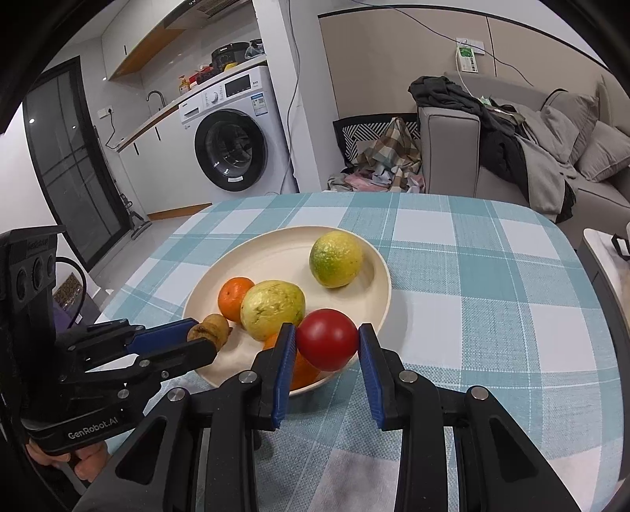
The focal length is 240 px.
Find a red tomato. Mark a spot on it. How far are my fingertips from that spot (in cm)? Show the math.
Where the fingertips would meet: at (328, 339), depth: about 12.9 cm
Red tomato: at (327, 336), depth: about 10.7 cm
Forward = object depth - fingertip depth = 10.7 - 12.9 = -2.2 cm
Right of the fingertips: about -0.1 cm
Down from the fingertips: about -0.7 cm
Distance = sqrt(forward^2 + right^2 + down^2) = sqrt((-2.2)^2 + (-0.1)^2 + (-0.7)^2) = 2.3 cm
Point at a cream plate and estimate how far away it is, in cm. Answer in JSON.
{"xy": [276, 255], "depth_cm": 28.0}
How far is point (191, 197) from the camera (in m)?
1.553
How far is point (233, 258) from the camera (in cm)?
26.8
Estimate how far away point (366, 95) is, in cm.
117.5
